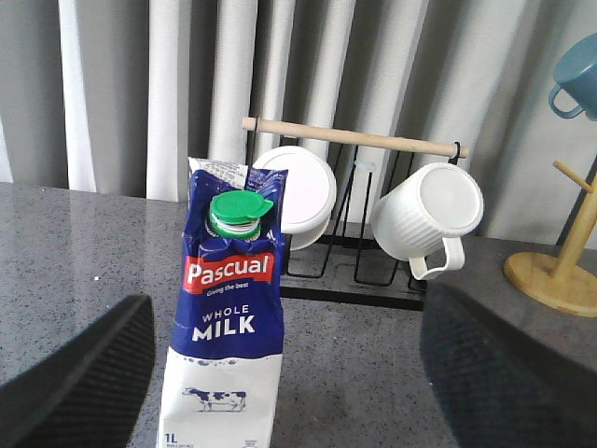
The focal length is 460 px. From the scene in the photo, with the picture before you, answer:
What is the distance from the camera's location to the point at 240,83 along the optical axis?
1.920ft

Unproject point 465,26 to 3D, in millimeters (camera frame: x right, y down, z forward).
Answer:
(213, -227, 593)

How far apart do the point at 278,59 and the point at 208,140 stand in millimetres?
156

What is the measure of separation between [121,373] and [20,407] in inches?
0.93

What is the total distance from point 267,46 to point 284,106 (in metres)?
0.086

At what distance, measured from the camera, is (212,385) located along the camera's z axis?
27.1 centimetres

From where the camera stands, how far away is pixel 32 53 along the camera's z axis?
1.925 feet

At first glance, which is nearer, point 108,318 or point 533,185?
point 108,318

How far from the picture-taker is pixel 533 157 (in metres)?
0.669

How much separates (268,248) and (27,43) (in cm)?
51.3

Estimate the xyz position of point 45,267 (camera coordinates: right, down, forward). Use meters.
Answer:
(-0.268, 0.067, 0.488)

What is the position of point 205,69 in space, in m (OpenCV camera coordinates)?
(-0.124, -0.177, 0.607)

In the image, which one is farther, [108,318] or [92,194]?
[92,194]

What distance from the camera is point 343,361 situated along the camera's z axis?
1.401 ft

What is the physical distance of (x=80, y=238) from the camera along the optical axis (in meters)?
0.546

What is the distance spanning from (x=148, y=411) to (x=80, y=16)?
44.2 cm

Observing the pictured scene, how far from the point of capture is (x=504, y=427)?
0.250ft

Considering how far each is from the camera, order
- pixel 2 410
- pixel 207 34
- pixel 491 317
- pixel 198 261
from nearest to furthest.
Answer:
pixel 2 410, pixel 491 317, pixel 198 261, pixel 207 34

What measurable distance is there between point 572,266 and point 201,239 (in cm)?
53.9

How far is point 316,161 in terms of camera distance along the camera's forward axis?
0.431 metres

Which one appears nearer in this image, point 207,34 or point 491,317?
point 491,317

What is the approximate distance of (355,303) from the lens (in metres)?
0.508

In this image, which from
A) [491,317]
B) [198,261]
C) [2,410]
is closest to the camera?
[2,410]
